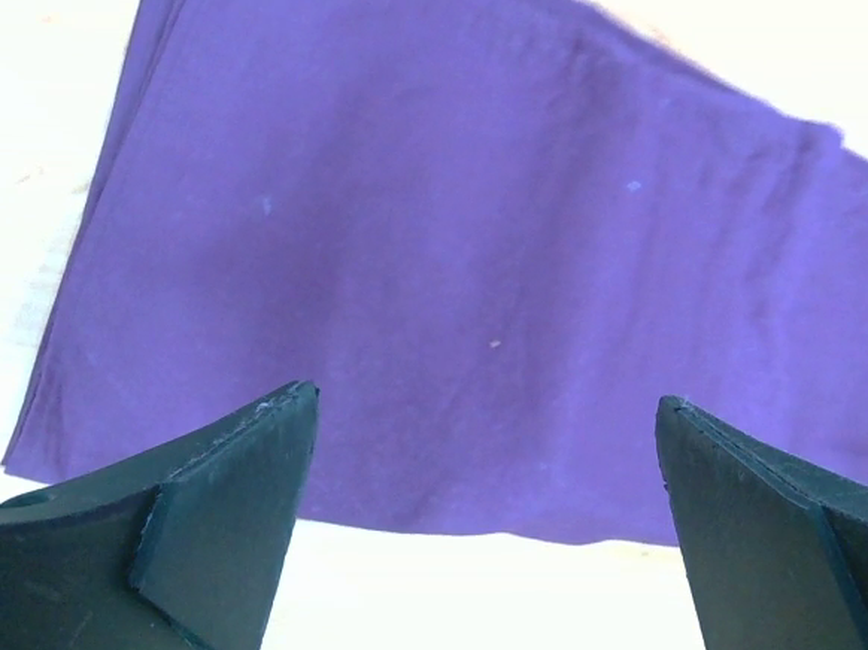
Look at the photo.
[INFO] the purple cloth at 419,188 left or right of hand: Left
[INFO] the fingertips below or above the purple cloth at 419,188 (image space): Below
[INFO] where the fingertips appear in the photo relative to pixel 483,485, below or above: Above
